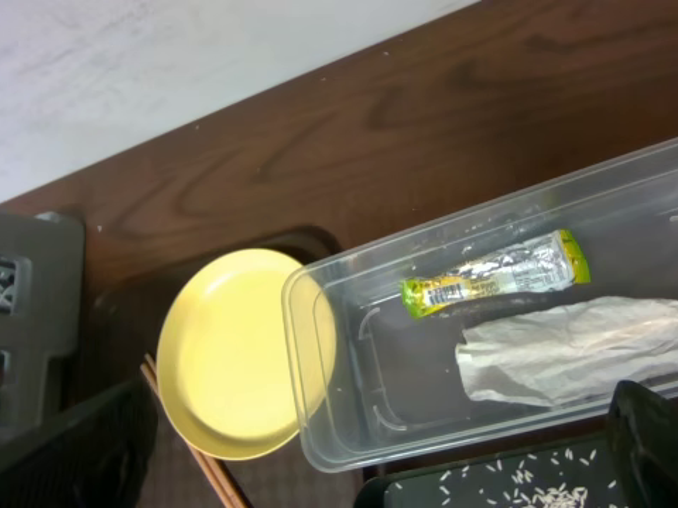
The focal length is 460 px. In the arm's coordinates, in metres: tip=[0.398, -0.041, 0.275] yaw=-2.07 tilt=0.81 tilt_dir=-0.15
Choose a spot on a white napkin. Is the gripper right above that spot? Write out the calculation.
White napkin: pixel (551, 357)
Going straight down, the gripper lands at: (501, 410)
Gap right in the picture ≈ 0.039 m
Gap up in the picture ≈ 0.036 m
Picture right, in the arm's axes = (cos(yaw), sin(yaw)) = (cos(-2.07), sin(-2.07)) = (-0.479, -0.878)
Picture up, in the arm's axes = (-sin(yaw), cos(yaw)) = (0.878, -0.479)
Move = gap right × picture right + gap up × picture up = 0.039 × (-0.479, -0.878) + 0.036 × (0.878, -0.479) = (0.013, -0.051) m
Target = tip + move = (0.398, -0.041) + (0.013, -0.051) = (0.411, -0.092) m
Distance to move = √(0.013² + (-0.051)²) = 0.053 m
Lined up (within 0.02 m)? 0.053 ≥ 0.02, so no
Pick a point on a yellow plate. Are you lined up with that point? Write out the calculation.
Yellow plate: pixel (225, 380)
Going straight down, the gripper lands at: (501, 410)
Gap right in the picture ≈ -0.250 m
Gap up in the picture ≈ 0.024 m
Picture right, in the arm's axes = (cos(yaw), sin(yaw)) = (cos(-2.07), sin(-2.07)) = (-0.479, -0.878)
Picture up, in the arm's axes = (-sin(yaw), cos(yaw)) = (0.878, -0.479)
Move = gap right × picture right + gap up × picture up = -0.250 × (-0.479, -0.878) + 0.024 × (0.878, -0.479) = (0.141, 0.208) m
Target = tip + move = (0.398, -0.041) + (0.141, 0.208) = (0.539, 0.167) m
Distance to move = √(0.141² + 0.208²) = 0.251 m
Lined up (within 0.02 m)? 0.251 ≥ 0.02, so no
